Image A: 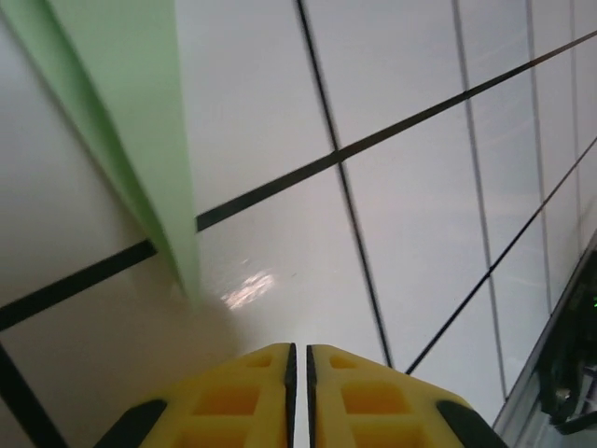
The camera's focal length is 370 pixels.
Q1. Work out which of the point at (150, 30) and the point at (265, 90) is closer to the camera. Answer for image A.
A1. That's the point at (150, 30).

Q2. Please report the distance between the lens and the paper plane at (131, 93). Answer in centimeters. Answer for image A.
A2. Close to 7.9 cm.

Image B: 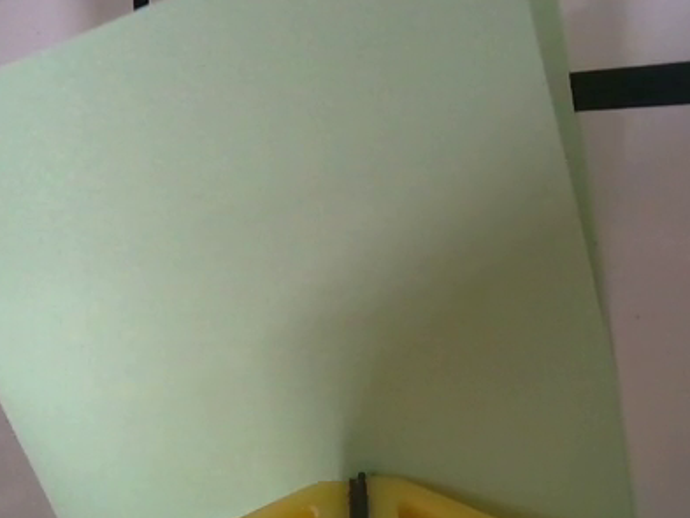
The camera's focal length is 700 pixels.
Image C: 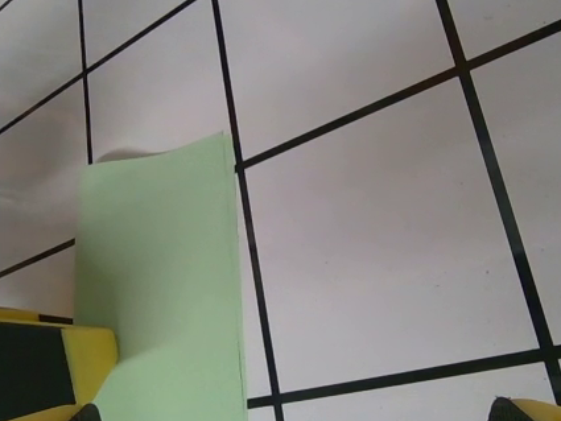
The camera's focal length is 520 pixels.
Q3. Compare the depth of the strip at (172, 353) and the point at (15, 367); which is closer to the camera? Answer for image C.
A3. The point at (15, 367) is the nearer one.

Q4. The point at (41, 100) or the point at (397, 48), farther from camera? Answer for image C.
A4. The more distant is the point at (41, 100).

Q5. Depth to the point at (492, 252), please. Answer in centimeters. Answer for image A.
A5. It's about 21.3 cm away.

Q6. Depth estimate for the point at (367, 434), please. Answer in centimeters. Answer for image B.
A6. Estimated at 8.7 cm.

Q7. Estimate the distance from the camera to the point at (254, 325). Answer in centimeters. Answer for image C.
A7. That's 21.3 cm.

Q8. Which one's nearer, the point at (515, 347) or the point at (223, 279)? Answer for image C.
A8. The point at (515, 347) is closest.

